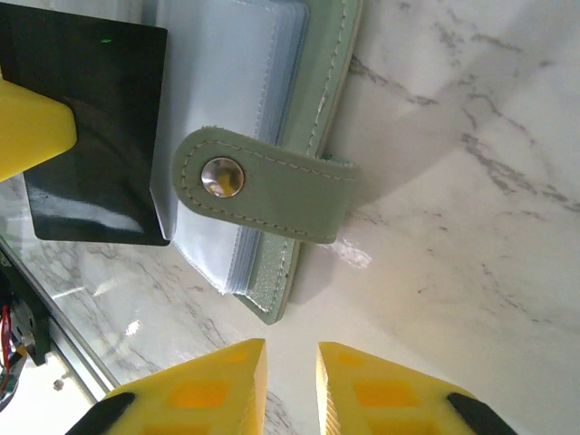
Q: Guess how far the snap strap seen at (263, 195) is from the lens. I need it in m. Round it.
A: 0.08 m.
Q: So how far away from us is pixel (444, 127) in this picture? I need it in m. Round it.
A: 0.08 m.
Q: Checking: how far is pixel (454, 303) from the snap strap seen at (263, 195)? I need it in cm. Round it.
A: 6 cm.
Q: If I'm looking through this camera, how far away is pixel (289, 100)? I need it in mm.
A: 102 mm.
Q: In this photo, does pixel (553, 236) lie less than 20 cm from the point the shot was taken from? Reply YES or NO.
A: YES.
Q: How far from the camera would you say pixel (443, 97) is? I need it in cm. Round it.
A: 8 cm.
